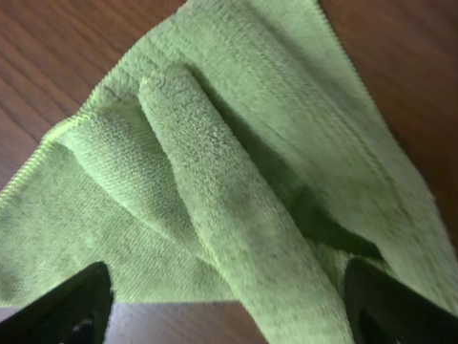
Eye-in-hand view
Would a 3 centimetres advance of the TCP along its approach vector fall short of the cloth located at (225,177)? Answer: yes
